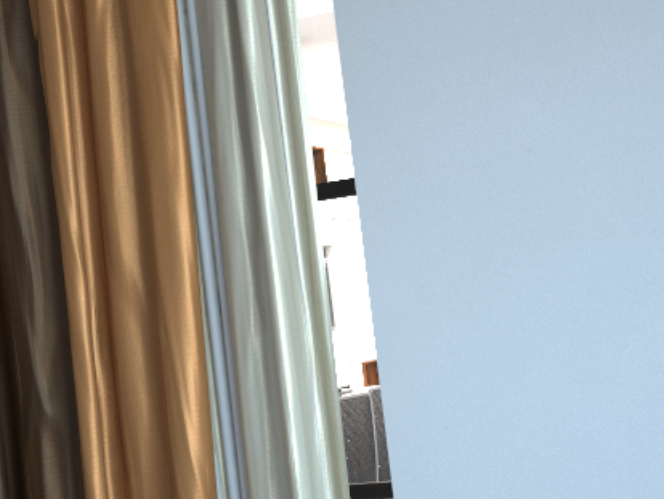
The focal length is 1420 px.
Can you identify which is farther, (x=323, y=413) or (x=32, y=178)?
(x=32, y=178)

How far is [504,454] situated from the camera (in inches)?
81.6

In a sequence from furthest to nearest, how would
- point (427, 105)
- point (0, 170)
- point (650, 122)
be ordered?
point (0, 170) > point (427, 105) > point (650, 122)

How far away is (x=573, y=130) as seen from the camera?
80.1 inches

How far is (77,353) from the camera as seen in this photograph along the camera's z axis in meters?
2.18

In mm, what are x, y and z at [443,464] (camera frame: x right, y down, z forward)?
(166, 321, 2110)

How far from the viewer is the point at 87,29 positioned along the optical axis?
2.23m

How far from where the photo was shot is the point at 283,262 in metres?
2.09

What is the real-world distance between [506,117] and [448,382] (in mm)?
399

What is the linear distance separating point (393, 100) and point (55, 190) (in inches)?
22.3

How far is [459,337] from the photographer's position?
6.88 ft

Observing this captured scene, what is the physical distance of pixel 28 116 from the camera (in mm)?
2284

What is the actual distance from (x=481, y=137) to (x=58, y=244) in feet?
2.29

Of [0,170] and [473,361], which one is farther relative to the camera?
[0,170]

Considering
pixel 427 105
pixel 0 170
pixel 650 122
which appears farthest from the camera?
pixel 0 170

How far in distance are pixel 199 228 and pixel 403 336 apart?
36cm

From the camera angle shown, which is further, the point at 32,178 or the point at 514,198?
the point at 32,178

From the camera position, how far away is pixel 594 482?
6.64 feet

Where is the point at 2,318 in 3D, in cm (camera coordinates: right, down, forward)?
(-53, 11, 231)

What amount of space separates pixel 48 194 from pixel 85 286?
0.18m

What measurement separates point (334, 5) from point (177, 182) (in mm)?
360

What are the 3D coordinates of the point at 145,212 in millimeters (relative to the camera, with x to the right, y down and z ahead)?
(-290, -57, 2214)

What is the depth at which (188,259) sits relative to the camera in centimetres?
214
